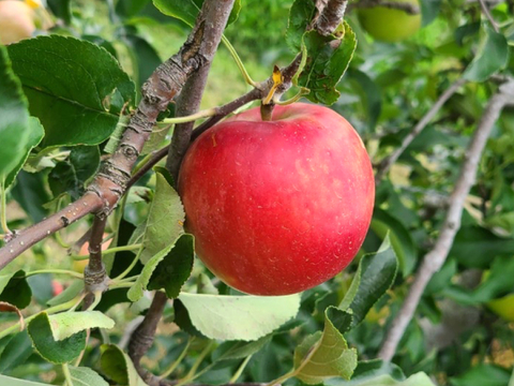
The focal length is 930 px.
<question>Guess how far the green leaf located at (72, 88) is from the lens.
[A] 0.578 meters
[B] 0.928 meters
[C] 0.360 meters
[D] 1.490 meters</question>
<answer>C</answer>
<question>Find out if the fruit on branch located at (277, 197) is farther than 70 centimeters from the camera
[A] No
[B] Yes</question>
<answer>A</answer>
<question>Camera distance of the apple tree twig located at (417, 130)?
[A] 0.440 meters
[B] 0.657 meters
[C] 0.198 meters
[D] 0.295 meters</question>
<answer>B</answer>
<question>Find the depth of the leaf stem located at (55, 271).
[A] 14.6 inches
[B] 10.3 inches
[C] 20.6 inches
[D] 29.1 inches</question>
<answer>A</answer>
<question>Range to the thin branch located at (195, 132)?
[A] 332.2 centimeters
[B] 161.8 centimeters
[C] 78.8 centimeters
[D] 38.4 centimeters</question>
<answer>D</answer>
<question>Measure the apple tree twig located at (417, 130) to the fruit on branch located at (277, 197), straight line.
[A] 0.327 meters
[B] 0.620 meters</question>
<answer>A</answer>
